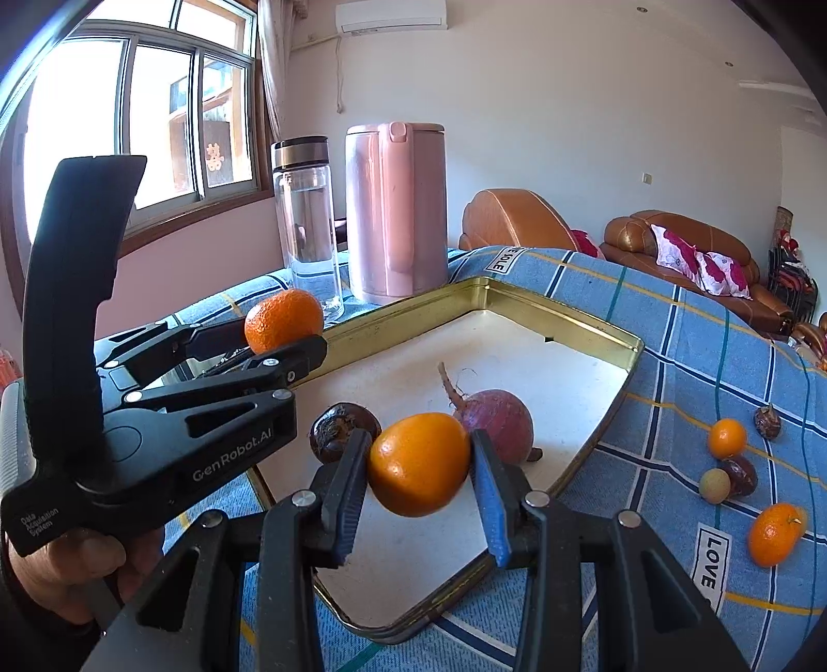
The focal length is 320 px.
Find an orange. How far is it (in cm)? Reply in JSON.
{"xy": [420, 458], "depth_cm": 9.8}
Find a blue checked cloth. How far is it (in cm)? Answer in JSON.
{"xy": [656, 425], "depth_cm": 20.2}
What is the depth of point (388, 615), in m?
0.110
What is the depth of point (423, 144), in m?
0.289
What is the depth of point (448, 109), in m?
1.788
